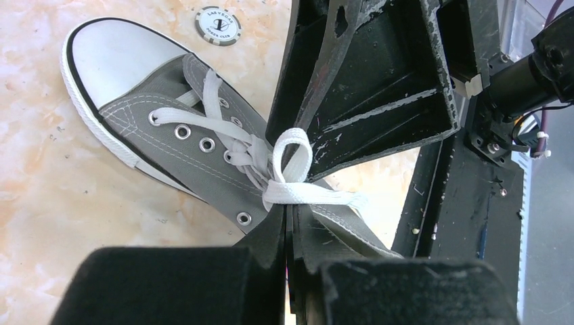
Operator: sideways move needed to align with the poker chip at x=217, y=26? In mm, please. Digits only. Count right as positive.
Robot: -66
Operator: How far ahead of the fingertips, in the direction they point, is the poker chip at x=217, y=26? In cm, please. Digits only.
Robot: 17.5
